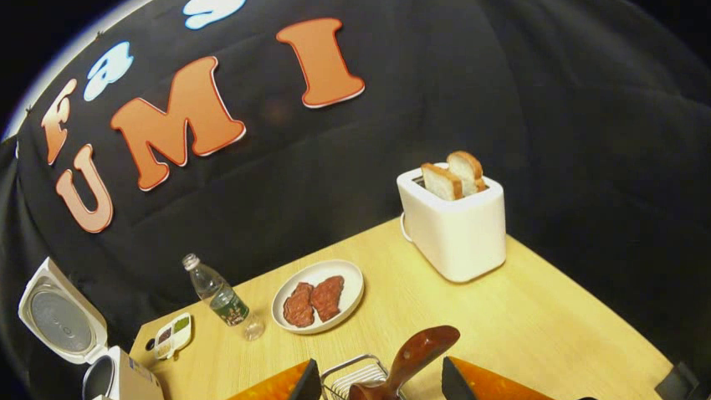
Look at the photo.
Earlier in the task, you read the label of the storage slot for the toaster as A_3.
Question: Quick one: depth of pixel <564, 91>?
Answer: About 49.8 cm

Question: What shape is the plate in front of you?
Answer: Round

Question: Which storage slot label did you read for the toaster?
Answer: Slot A_3

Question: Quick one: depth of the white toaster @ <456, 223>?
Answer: About 35.1 cm

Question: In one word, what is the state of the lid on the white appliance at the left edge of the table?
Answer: Open

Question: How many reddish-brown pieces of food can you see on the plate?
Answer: There are two pieces on the plate.

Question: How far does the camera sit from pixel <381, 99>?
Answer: About 70.9 cm

